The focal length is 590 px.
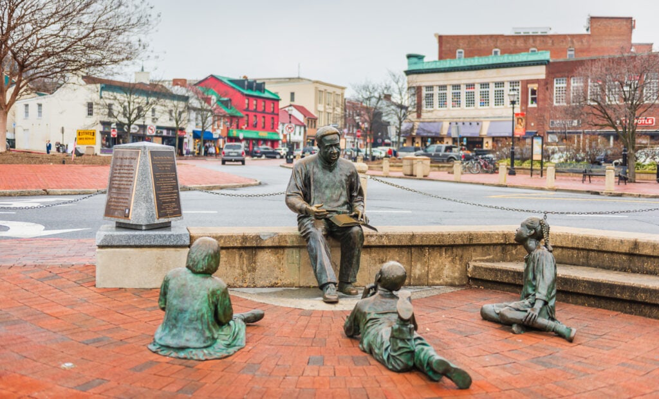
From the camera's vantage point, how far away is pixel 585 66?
146 feet

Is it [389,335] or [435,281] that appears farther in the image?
[435,281]

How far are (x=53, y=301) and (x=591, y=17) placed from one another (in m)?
77.2

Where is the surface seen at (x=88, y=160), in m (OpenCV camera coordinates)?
(-11.96, -1.92, 29.20)

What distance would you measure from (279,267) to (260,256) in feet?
0.77

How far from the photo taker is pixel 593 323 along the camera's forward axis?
5.08 metres

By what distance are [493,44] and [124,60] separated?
2197 inches

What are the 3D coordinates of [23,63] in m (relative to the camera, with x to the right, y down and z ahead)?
(-13.51, -6.03, 26.00)

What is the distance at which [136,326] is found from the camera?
4.71 meters

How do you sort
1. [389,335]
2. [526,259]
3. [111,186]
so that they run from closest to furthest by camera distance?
[389,335]
[526,259]
[111,186]

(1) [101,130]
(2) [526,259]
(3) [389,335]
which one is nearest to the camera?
(3) [389,335]

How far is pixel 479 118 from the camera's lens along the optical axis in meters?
65.0

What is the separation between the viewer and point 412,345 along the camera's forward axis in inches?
151

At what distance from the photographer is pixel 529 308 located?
481 cm

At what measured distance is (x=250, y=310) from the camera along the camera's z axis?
16.9 feet

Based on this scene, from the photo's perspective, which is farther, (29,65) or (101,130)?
(101,130)

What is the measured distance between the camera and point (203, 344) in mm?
4145

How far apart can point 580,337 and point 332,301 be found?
2.12 meters

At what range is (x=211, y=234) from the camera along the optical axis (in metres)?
6.04

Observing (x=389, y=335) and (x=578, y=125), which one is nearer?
(x=389, y=335)

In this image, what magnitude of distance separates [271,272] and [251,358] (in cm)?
212

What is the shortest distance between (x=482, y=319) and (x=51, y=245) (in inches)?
238

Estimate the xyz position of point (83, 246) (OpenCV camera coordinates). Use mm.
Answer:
(-3405, 652, 8164)
